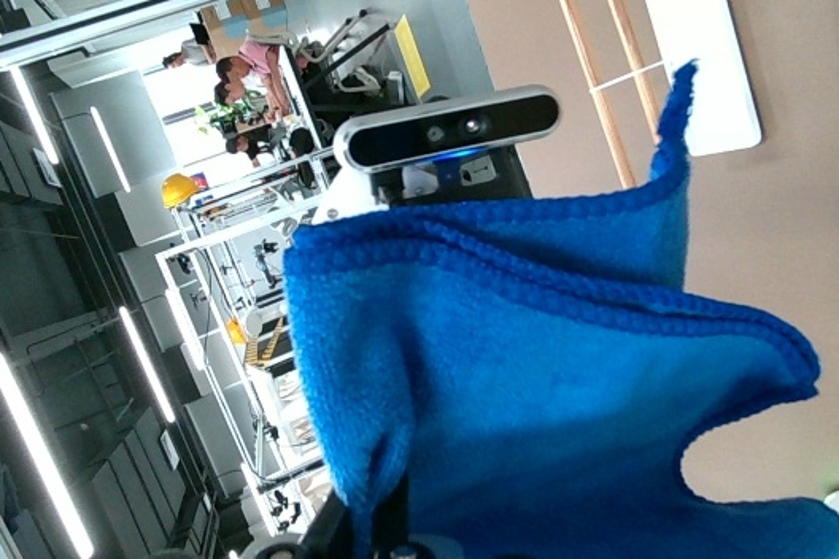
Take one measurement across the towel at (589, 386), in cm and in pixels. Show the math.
Physical size ≈ 13.1 cm
Edges: (320, 442), (809, 342)
Size in pixels = √((809 − 320)² + (442 − 342)²) = 499 px
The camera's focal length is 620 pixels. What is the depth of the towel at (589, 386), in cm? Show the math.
Depth = focal length × physical size ÷ size in pixels = 620 × 13.1 ÷ 499 = 16.3 cm
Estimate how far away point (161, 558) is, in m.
0.115
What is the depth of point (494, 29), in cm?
113.9
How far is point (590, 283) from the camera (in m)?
0.150
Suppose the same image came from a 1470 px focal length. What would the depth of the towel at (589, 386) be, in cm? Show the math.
Depth = focal length × physical size ÷ size in pixels = 1470 × 13.1 ÷ 499 = 38.6 cm
